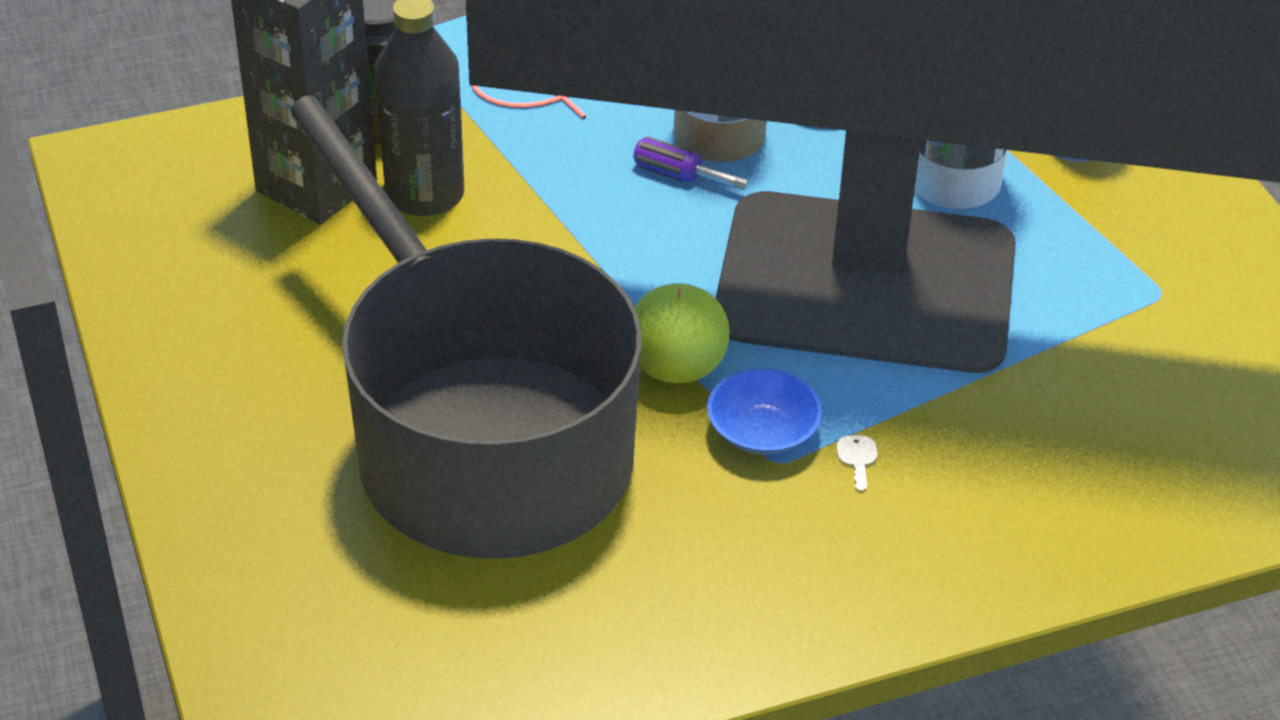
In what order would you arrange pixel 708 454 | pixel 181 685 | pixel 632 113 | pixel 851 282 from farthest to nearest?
pixel 632 113 > pixel 851 282 > pixel 708 454 > pixel 181 685

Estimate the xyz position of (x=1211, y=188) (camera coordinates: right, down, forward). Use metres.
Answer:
(0.459, -0.138, 1.841)

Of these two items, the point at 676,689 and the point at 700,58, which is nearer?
the point at 676,689

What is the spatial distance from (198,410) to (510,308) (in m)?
0.235

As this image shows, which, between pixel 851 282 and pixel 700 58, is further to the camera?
pixel 851 282

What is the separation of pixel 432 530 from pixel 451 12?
181.2 centimetres

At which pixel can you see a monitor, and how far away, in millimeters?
[893,99], 1622 millimeters

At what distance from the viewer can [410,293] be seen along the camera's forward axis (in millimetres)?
1608

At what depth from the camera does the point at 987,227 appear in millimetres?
1785

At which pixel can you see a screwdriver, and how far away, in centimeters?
[678,163], 181.9 centimeters

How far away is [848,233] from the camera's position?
5.666 ft

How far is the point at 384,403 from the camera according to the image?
5.394 feet

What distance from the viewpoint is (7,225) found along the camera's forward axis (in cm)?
106.3

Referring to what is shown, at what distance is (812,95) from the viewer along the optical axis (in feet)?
5.352

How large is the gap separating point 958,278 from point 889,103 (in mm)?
180

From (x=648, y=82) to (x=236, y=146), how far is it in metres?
0.394

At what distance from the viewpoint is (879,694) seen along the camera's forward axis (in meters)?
1.492

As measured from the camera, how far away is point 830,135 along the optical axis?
1.880 metres

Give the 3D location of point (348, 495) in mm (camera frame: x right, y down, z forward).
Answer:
(-202, 94, 1586)
